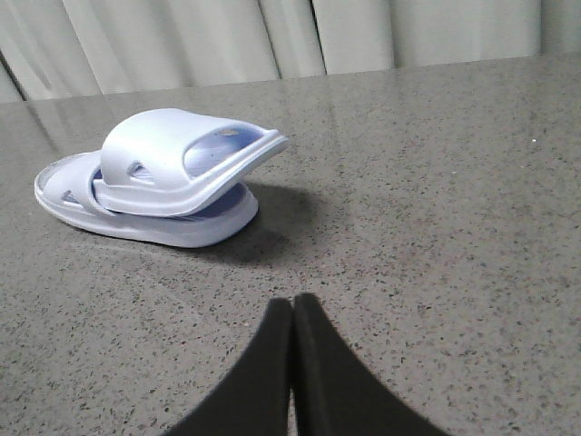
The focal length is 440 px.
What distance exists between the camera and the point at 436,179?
35.7cm

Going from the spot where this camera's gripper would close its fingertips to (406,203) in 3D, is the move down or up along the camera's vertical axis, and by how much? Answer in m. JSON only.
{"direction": "up", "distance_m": 0.036}

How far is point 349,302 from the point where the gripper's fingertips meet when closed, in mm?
158

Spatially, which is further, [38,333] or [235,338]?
[38,333]

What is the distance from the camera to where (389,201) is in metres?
0.347

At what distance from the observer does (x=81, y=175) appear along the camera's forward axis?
0.382m

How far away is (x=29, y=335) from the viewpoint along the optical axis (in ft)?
1.032

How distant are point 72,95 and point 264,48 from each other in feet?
1.483

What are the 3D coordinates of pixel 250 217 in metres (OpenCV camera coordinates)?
(-0.035, 0.007, 0.357)

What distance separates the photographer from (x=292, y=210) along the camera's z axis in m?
0.368

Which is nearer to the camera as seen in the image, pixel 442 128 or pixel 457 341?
pixel 457 341

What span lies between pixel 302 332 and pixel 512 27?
0.533 m

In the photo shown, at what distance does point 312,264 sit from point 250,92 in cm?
40.6

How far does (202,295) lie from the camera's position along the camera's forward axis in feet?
1.005

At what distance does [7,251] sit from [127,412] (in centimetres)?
26.4

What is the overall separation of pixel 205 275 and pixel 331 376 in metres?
0.258

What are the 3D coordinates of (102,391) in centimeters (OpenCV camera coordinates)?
(-11.1, 10.6, 25.8)

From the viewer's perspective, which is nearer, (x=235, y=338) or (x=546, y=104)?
(x=235, y=338)

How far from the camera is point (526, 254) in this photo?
10.62 inches

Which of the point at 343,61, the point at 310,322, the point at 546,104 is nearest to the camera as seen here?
the point at 310,322

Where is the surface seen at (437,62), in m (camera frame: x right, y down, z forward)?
(0.182, -0.186, 0.569)

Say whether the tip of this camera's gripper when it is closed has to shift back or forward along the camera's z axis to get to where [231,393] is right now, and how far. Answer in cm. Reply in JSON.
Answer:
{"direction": "back", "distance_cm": 4.5}

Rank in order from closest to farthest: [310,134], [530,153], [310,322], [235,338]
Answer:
[310,322]
[235,338]
[530,153]
[310,134]

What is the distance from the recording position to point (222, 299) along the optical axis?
0.298 meters

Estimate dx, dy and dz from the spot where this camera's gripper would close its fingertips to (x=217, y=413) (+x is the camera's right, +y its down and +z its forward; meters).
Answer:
(-0.012, -0.001, -0.051)

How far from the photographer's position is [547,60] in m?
0.494

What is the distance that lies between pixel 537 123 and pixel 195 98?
476mm
